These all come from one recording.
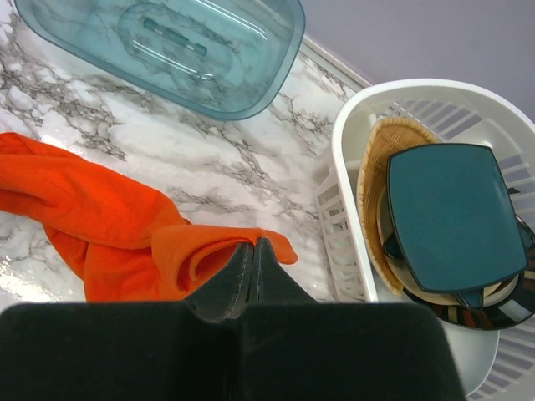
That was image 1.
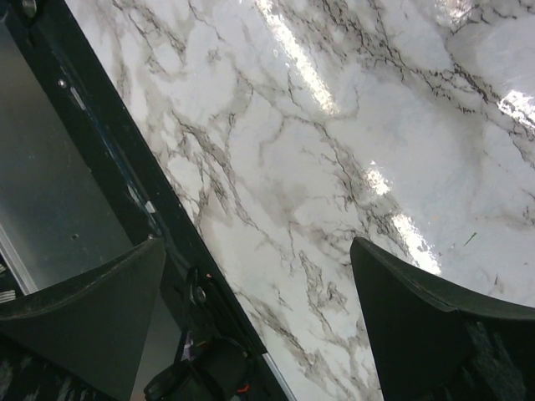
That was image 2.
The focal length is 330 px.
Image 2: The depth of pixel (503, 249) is 9.4 in.
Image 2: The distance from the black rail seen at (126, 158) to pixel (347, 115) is 11.6 in.
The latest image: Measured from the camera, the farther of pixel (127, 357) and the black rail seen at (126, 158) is the black rail seen at (126, 158).
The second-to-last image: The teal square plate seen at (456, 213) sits 15.9 in from the camera.
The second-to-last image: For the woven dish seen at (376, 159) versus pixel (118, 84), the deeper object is pixel (118, 84).
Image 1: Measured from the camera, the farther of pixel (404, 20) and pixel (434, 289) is pixel (404, 20).
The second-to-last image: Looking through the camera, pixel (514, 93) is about 18.6 in away.
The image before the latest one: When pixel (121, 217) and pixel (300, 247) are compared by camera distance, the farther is pixel (300, 247).
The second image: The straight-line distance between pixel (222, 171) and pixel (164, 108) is 3.9 in.
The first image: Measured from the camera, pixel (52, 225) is 15.9 in away.
